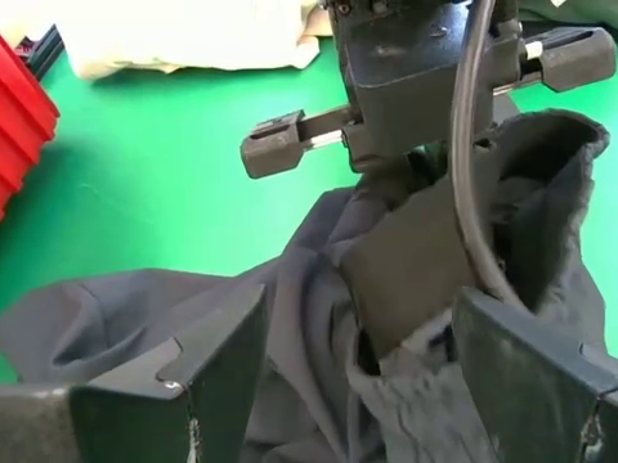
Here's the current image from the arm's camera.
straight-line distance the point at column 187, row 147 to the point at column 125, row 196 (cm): 7.3
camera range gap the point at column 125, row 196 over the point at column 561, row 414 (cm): 30.5
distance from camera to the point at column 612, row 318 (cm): 24.3
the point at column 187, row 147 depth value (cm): 39.5
